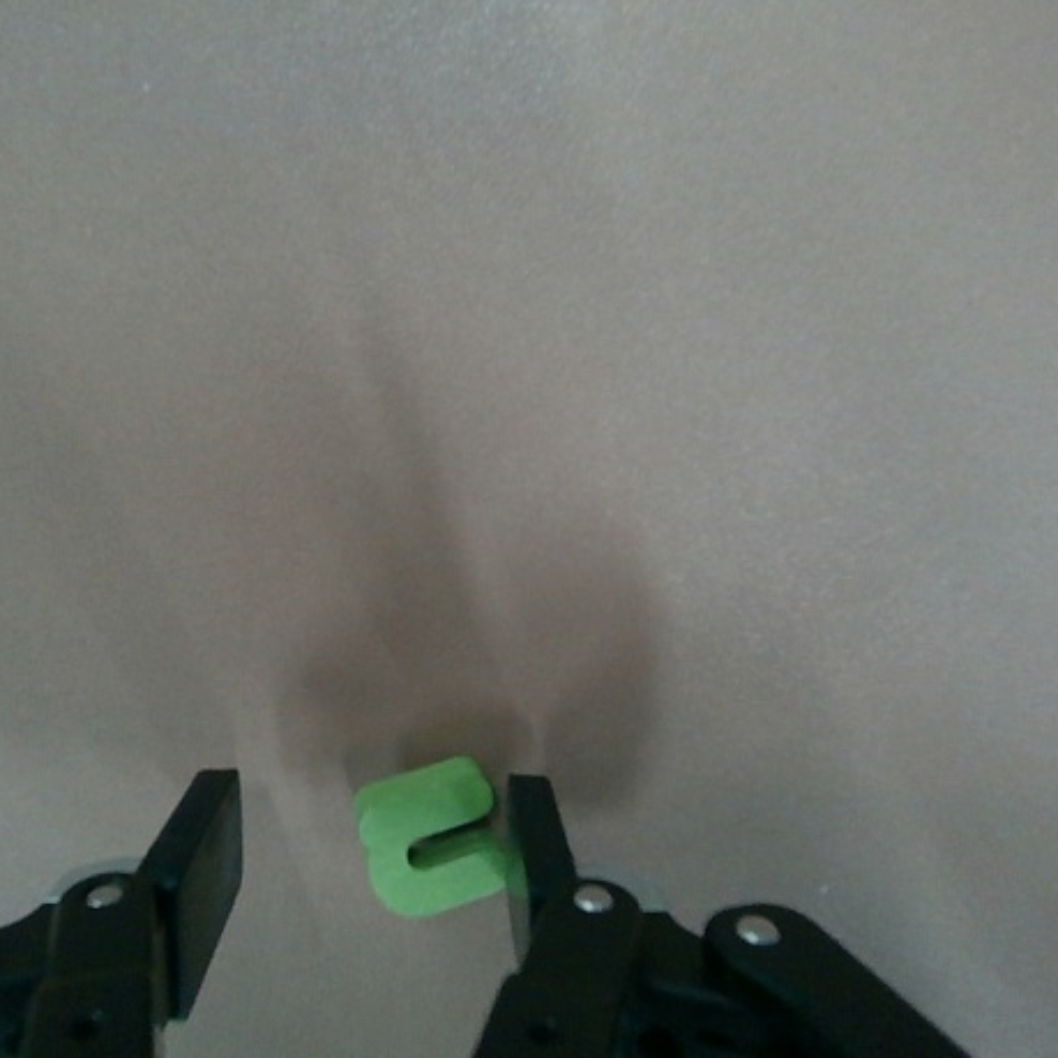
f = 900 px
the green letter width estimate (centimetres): 2.4
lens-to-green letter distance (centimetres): 15.6
